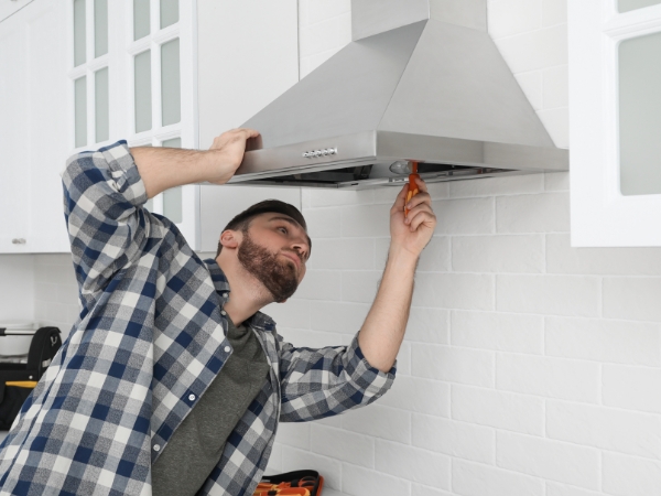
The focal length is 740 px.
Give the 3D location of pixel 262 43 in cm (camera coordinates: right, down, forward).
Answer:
(-19, -56, 203)

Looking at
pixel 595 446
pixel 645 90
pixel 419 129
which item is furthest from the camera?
pixel 595 446

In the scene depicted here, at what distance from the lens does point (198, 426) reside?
154 centimetres

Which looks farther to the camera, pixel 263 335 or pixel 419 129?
pixel 263 335

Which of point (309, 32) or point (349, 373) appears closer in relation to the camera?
point (349, 373)

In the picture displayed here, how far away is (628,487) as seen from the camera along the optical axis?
145 centimetres

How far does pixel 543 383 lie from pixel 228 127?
100cm

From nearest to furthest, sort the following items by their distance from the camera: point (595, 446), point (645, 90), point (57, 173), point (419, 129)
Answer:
point (645, 90), point (419, 129), point (595, 446), point (57, 173)

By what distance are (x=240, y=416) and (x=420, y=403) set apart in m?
0.47

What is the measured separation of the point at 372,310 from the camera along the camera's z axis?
5.41 feet

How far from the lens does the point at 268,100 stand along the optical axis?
6.67ft

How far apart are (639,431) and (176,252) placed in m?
0.99

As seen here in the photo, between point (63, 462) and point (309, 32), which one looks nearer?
point (63, 462)

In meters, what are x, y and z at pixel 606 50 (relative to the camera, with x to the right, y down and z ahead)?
(0.40, -0.28, 1.07)

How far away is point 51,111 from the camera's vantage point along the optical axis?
2484 mm

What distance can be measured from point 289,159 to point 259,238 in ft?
1.23

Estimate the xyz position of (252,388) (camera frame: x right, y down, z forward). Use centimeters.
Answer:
(-17, 31, 162)

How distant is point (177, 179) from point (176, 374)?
407mm

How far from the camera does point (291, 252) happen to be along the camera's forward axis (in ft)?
5.56

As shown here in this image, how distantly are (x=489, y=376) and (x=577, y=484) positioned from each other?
0.93 ft

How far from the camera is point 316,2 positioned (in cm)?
207

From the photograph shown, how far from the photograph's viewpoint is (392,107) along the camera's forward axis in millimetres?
1258

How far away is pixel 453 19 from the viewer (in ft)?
5.25
